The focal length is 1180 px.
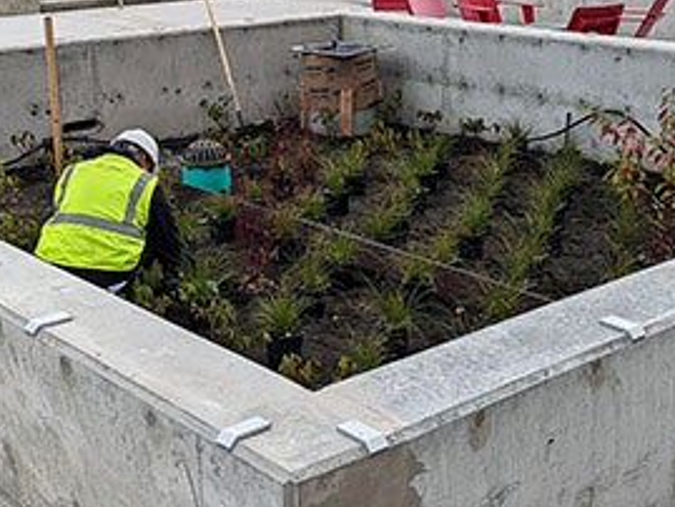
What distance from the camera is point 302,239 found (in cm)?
768

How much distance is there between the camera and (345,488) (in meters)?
2.97

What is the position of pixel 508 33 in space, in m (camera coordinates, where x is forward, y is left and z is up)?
(9.95, -1.47, 1.89)

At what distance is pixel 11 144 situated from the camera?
990 centimetres

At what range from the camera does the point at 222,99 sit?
10.9 m

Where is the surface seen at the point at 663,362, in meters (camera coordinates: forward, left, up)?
(3.74, -1.04, -0.35)

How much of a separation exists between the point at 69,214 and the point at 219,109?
214 inches

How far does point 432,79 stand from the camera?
1070cm

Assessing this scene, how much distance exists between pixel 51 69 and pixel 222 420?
5885 mm

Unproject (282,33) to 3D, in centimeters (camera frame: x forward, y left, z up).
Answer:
(1120, 53, 210)

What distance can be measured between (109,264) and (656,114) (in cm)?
507

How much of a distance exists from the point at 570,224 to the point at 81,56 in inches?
181

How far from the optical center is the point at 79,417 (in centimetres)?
369

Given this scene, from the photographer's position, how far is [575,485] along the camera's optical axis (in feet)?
11.8

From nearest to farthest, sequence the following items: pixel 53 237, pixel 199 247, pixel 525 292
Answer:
pixel 53 237
pixel 525 292
pixel 199 247

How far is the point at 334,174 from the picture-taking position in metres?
8.79

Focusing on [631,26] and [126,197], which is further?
[631,26]

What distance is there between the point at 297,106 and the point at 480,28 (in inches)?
81.0

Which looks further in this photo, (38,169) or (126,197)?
(38,169)

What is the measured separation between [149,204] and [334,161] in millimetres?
3993

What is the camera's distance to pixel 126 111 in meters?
10.4

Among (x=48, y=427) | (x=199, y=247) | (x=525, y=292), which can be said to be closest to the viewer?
(x=48, y=427)
